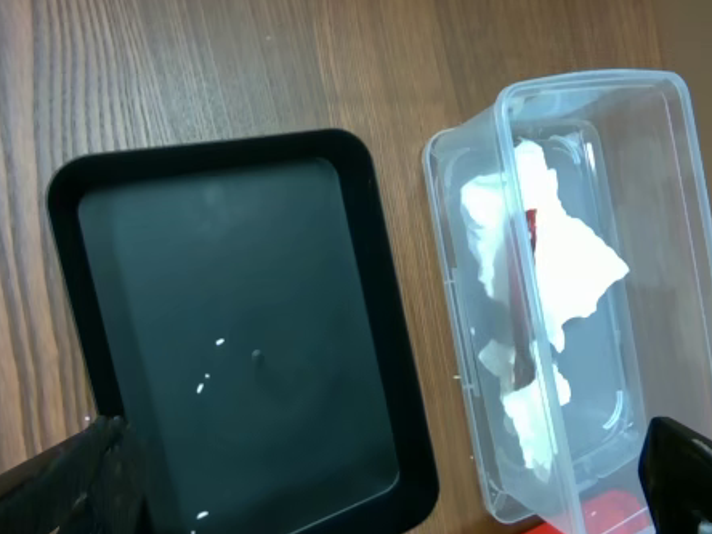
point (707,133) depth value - 0.490 metres
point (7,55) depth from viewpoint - 0.309 metres
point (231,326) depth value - 0.347 metres
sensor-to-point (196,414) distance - 0.338 metres
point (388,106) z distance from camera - 0.397 metres
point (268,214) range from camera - 0.358 metres
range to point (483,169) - 0.350 metres
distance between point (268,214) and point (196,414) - 0.137 metres
